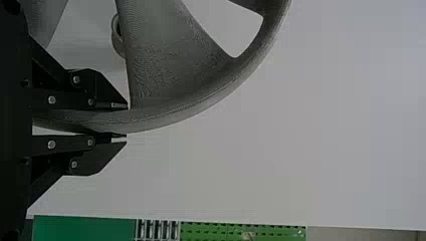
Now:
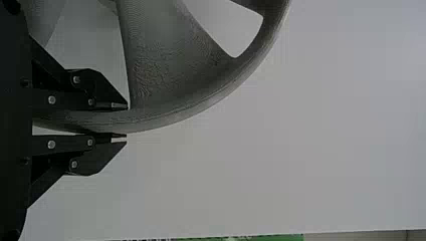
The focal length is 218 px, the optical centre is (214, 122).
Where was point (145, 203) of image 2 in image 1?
[151, 193]
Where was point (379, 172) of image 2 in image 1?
[337, 180]
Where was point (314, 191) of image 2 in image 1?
[281, 192]
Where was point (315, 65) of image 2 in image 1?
[285, 94]
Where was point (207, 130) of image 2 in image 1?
[198, 142]
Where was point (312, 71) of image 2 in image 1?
[282, 99]
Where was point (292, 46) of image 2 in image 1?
[266, 80]
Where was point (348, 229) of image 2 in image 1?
[309, 224]
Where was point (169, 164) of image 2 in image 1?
[169, 166]
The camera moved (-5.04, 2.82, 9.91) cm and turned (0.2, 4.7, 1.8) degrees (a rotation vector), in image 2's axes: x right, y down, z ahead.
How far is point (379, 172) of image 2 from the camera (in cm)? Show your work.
Match in image 1: (337, 180)
Lens distortion: small
Corrected for the turn = (337, 180) rotated by (-0.2, -4.7, -1.8) degrees = (316, 175)
Parallax in x = 316 - 379 = -63 px
Pixels from centre = 316 - 214 = 102 px
Depth = (focal length × move right - pixels from centre × move ahead) / parallax = (218 × (-5.04) - 102 × 9.91) / (-63) = (-1098.72 - 1010.82) / (-63) = -2109.54 / (-63) = 33.5 cm
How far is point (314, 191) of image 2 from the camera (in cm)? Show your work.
Match in image 1: (281, 192)
Lens distortion: small
Corrected for the turn = (281, 192) rotated by (-0.2, -4.7, -1.8) degrees = (264, 189)
Parallax in x = 264 - 314 = -50 px
Pixels from centre = 264 - 214 = 50 px
Depth = (focal length × move right - pixels from centre × move ahead) / parallax = (218 × (-5.04) - 50 × 9.91) / (-50) = (-1098.72 - 495.5) / (-50) = -1594.22 / (-50) = 31.9 cm
